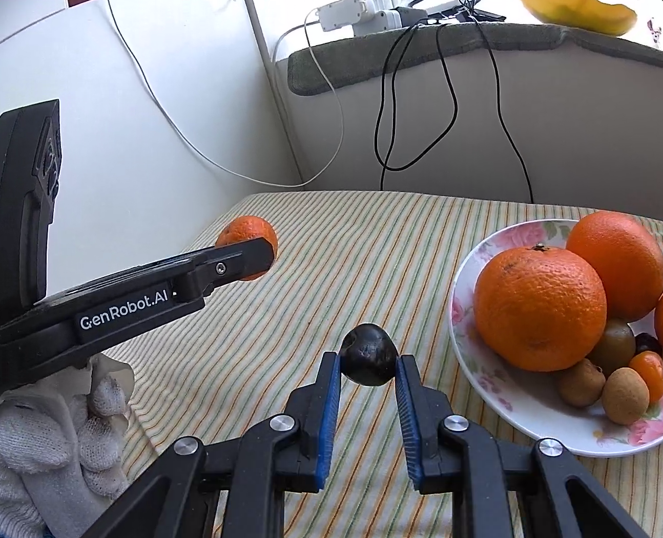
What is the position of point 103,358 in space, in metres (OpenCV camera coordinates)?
(-0.111, 0.041, 0.118)

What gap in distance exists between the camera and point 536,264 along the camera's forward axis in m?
0.120

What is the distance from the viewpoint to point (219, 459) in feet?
0.220

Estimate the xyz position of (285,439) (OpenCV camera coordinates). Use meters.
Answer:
(-0.013, 0.044, 0.072)

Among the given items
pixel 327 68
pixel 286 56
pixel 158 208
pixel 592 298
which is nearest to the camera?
pixel 592 298

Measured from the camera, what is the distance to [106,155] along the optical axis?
0.286m

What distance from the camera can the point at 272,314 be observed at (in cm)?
25.2

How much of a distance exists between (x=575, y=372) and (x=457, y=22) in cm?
46.5

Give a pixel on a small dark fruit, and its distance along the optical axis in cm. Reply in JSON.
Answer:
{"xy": [369, 352], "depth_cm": 11.3}

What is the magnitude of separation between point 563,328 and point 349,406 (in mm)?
121

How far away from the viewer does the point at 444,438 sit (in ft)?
0.229

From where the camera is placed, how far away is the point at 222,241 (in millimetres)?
173

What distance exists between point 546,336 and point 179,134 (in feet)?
1.473

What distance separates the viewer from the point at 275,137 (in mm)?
525

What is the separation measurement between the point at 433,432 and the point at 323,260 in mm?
227

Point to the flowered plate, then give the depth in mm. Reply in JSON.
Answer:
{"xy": [510, 411], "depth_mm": 110}

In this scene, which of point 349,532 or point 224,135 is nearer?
point 349,532

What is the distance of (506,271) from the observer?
129mm

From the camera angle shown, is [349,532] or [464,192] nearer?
[349,532]
